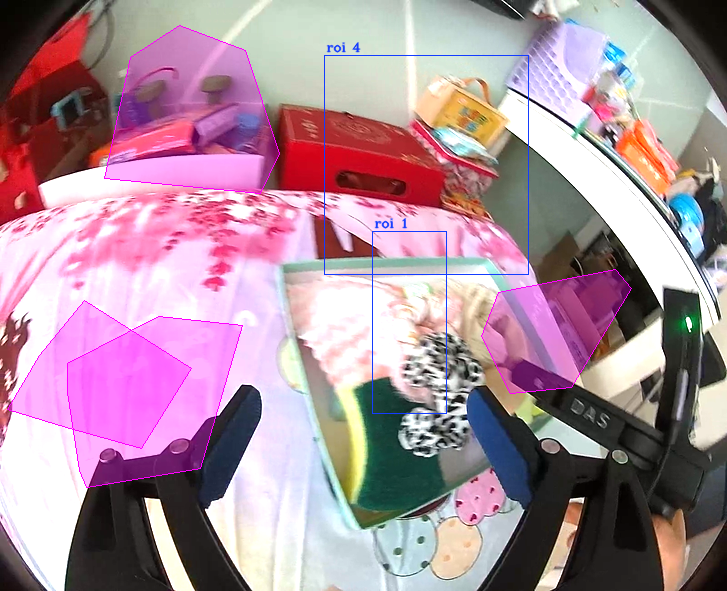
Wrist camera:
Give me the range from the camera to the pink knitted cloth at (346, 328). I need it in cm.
22.7
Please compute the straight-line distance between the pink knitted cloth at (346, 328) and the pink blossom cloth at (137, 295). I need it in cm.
20.8
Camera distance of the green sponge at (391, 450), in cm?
17.1
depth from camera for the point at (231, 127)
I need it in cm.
39.5
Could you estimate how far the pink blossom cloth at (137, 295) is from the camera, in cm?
20.6
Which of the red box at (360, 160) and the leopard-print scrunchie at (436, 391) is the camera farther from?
red box
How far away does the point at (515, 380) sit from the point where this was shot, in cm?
17.2
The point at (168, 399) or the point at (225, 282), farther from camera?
point at (225, 282)
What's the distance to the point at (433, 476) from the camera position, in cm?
17.9
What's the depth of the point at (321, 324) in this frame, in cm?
22.9
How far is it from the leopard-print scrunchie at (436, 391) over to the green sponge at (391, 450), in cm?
6.0
